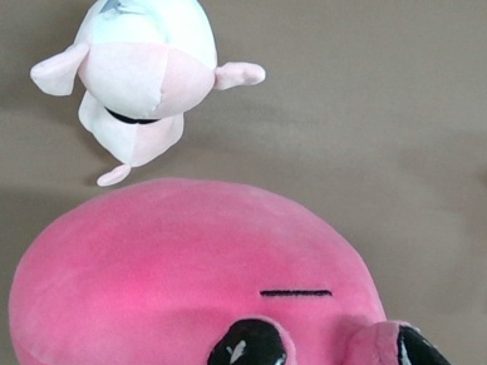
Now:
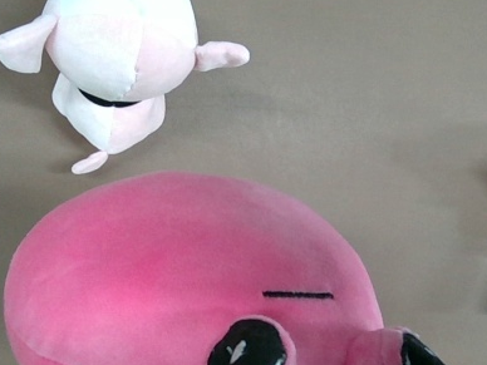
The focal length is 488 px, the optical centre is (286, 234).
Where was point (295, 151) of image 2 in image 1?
[307, 160]
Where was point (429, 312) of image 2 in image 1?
[438, 314]
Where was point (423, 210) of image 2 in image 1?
[431, 214]
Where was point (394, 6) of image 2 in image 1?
[400, 20]
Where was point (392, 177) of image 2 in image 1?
[400, 183]
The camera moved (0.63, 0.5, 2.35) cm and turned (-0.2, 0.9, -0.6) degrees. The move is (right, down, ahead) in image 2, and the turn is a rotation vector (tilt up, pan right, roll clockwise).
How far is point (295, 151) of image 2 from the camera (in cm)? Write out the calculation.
Same point in image 1: (307, 160)
Lens distortion: small
Corrected for the turn = (307, 160) rotated by (0.2, -0.9, 0.6) degrees = (300, 158)
Disparity in y = 158 − 151 = 7 px, too small to triangulate
Depth by eye ≈ 55.2 cm
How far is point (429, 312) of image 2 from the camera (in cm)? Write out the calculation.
Same point in image 1: (438, 314)
Lens distortion: small
Corrected for the turn = (438, 314) rotated by (0.2, -0.9, 0.6) degrees = (429, 313)
Disparity in y = 313 − 312 = 1 px, too small to triangulate
Depth by eye ≈ 69.2 cm
